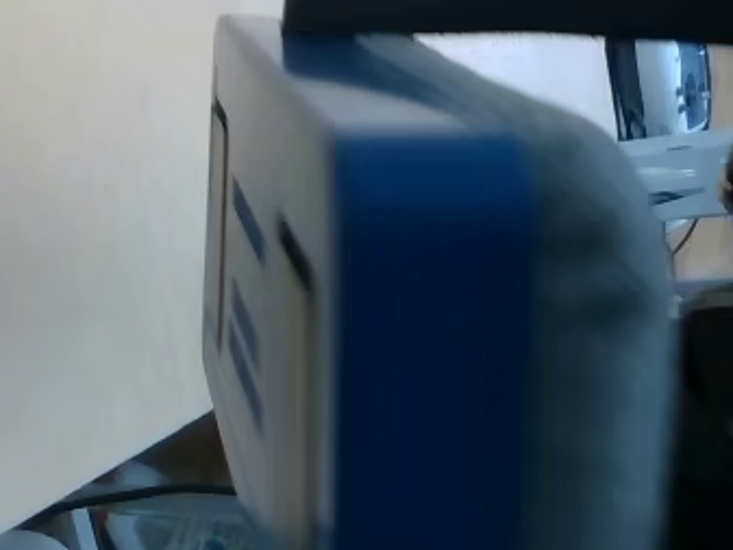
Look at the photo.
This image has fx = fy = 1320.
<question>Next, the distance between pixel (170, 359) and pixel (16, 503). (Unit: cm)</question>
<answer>9.1 cm</answer>
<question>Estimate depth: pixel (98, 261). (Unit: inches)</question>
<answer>19.3 in</answer>
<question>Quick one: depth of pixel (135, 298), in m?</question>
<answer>0.505 m</answer>
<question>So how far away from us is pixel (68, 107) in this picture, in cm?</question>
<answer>48.2 cm</answer>
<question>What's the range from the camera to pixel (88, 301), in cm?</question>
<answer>48.4 cm</answer>
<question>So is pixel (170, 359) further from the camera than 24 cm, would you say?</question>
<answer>Yes</answer>
